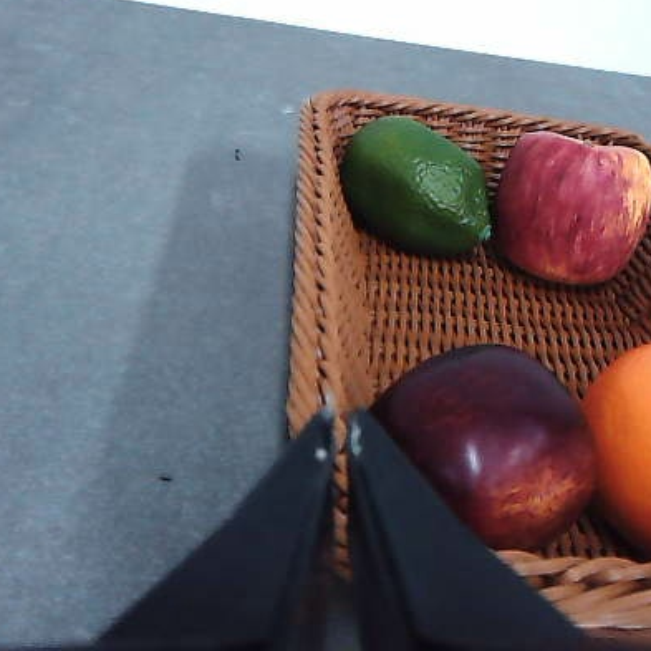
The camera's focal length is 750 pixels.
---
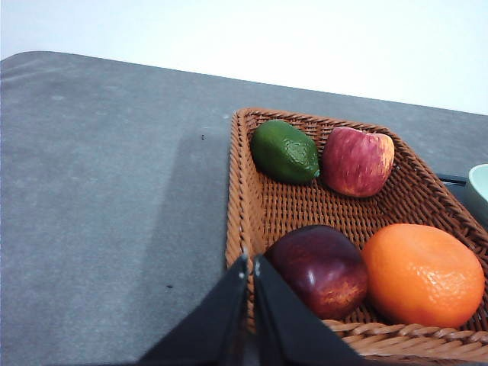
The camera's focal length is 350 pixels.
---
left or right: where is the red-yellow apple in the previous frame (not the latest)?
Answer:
Right
